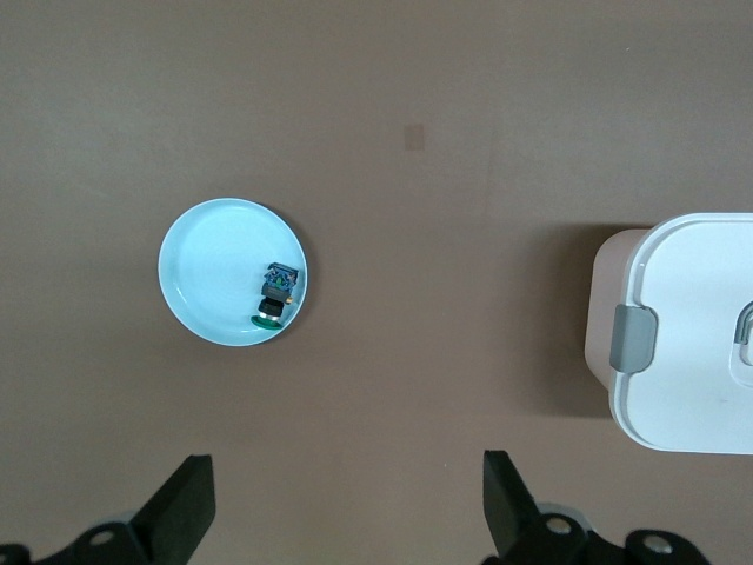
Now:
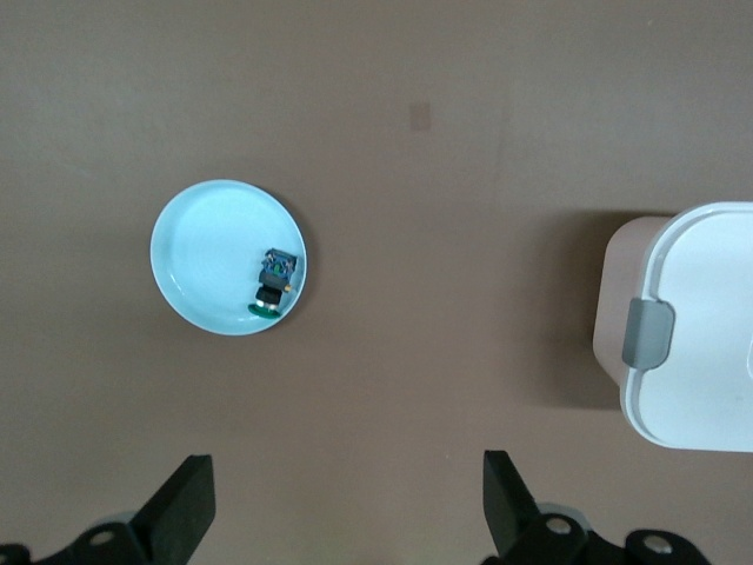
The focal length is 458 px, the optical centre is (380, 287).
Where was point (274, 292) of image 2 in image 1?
[276, 304]
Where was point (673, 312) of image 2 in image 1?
[656, 317]
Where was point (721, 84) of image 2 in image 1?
[697, 104]
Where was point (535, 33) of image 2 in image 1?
[521, 59]
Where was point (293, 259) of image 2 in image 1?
[294, 272]
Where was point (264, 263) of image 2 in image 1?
[266, 276]
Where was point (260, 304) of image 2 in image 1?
[263, 315]
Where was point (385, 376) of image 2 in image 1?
[383, 385]
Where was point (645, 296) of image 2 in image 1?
[629, 302]
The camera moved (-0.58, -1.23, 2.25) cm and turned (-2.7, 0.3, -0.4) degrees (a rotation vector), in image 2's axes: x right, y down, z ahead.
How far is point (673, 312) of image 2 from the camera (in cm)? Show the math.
Same point in image 1: (656, 317)
Lens distortion: small
Without the rotation = (656, 317) rotated by (2.7, -0.3, 0.4) degrees = (652, 297)
Shift in x = 652 − 673 = -21 px
Pixels from centre = 652 − 380 = 272 px
Depth = (focal length × move right − pixels from centre × move ahead) ÷ shift = (458 × (-0.58) − 272 × 2.25) ÷ (-21) = (-265.64 − 612) ÷ (-21) = -877.64 ÷ (-21) = 41.8 cm
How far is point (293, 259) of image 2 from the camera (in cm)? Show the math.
Same point in image 1: (294, 272)
Lens distortion: small
Without the rotation = (294, 272) rotated by (2.7, -0.3, 0.4) degrees = (291, 250)
Shift in y = 250 − 259 = -9 px, too small to triangulate
Estimated depth ≈ 53.7 cm
